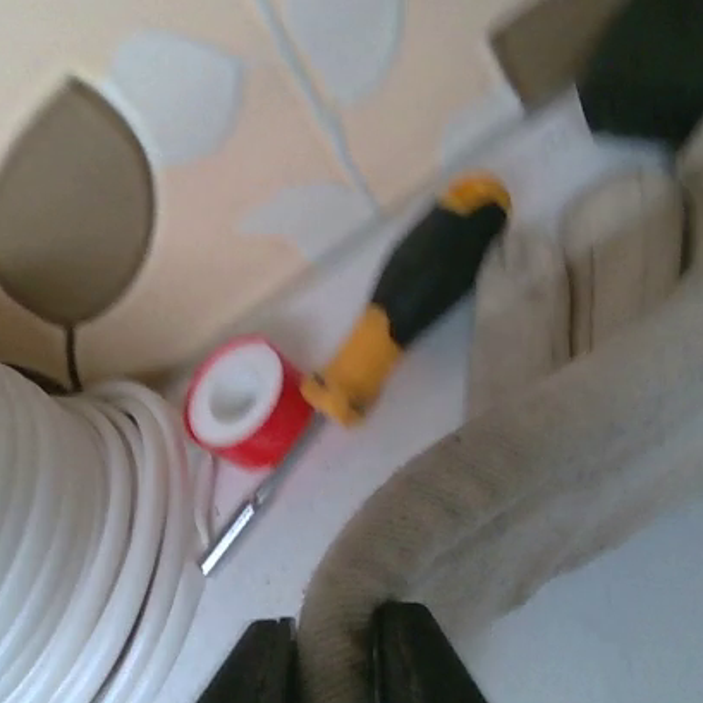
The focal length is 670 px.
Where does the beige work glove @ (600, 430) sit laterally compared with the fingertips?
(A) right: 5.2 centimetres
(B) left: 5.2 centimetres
A
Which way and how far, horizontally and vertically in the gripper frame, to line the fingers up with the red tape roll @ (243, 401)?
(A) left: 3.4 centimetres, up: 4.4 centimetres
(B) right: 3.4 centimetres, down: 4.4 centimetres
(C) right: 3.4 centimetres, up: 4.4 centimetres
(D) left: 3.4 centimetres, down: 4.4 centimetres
D
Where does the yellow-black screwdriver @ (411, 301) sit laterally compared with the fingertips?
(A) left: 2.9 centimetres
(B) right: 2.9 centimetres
B
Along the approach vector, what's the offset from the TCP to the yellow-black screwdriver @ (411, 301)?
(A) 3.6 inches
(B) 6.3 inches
B
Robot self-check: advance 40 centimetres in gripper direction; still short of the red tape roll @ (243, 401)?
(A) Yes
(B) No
B
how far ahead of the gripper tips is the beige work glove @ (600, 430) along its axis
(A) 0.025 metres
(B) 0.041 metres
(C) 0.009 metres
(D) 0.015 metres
B
